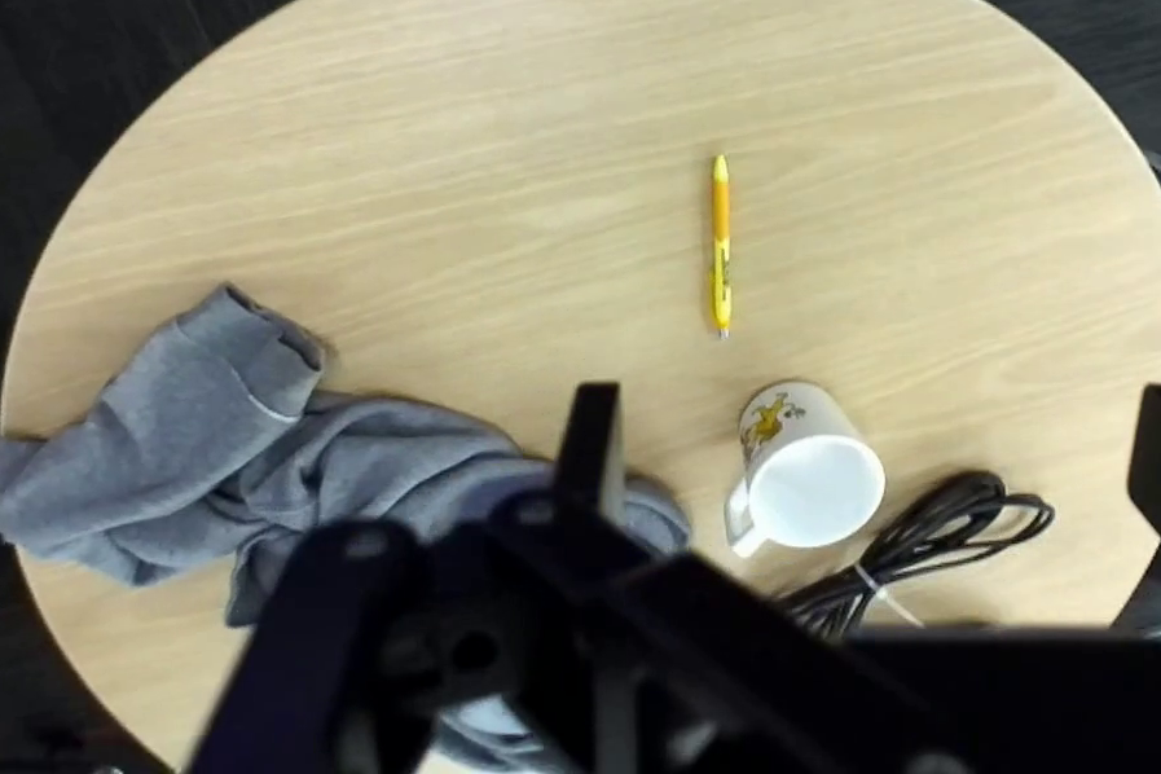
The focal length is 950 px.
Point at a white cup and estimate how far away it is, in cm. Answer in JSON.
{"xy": [807, 497], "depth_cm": 66.5}
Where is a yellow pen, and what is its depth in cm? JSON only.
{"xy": [720, 163], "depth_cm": 61.2}
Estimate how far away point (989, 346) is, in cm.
72.7
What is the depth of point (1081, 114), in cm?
64.8
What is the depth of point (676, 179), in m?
0.626
